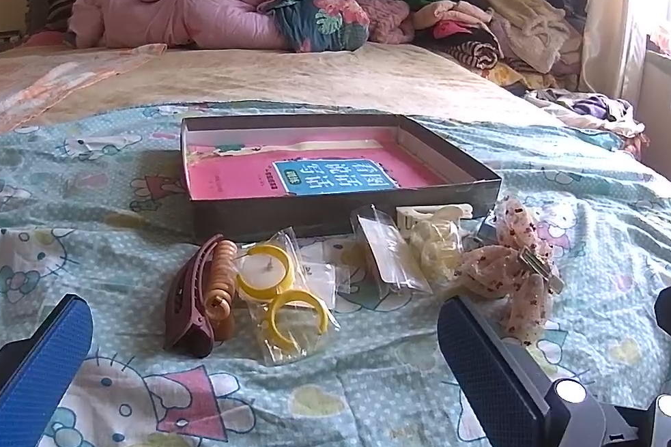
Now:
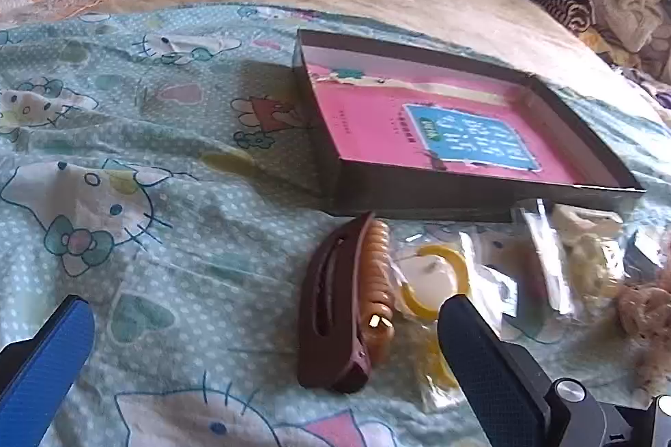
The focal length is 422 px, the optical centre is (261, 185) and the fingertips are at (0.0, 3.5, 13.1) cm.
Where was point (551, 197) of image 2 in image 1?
[390, 202]
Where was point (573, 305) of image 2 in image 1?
[412, 279]
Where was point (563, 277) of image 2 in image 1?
[398, 259]
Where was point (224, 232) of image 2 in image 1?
[115, 262]
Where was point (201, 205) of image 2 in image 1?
[97, 246]
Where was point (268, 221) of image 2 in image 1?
[146, 252]
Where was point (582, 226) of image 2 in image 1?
[419, 217]
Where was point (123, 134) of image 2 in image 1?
[48, 209]
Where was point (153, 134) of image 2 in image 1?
[69, 208]
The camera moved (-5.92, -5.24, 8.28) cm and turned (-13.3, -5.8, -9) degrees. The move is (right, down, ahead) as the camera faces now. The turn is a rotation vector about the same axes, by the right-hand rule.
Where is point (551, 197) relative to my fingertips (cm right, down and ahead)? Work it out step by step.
Same point in image 1: (390, 202)
Lens distortion: too large to triangulate
Estimated depth ≈ 24.3 cm
Right of the camera ≈ 20.2 cm
Down from the camera ≈ 0.8 cm
From the fingertips = (right, down, depth) - fingertips = (20.2, 0.8, 24.3) - (0.0, 3.5, 13.1) = (20.2, -2.7, 11.2) cm
Between the fingers? no
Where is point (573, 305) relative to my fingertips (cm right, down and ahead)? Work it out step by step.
Same point in image 1: (412, 279)
Lens distortion: too large to triangulate
Estimated depth ≈ 19.4 cm
Right of the camera ≈ 18.6 cm
Down from the camera ≈ 7.2 cm
From the fingertips = (right, down, depth) - fingertips = (18.6, 7.2, 19.4) - (0.0, 3.5, 13.1) = (18.6, 3.7, 6.3) cm
Between the fingers? no
